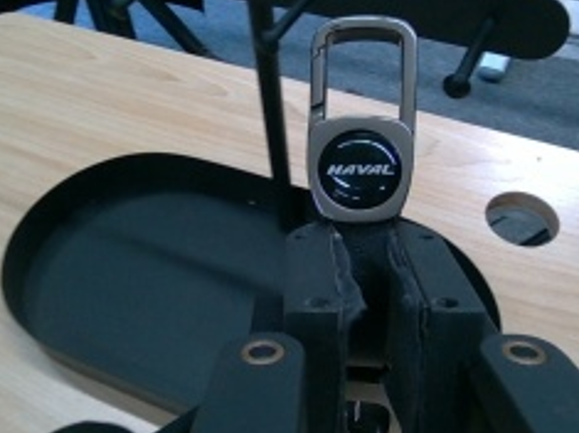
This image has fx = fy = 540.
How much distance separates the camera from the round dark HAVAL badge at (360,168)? 10.9 cm
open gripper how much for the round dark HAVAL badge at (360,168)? 1.6 cm
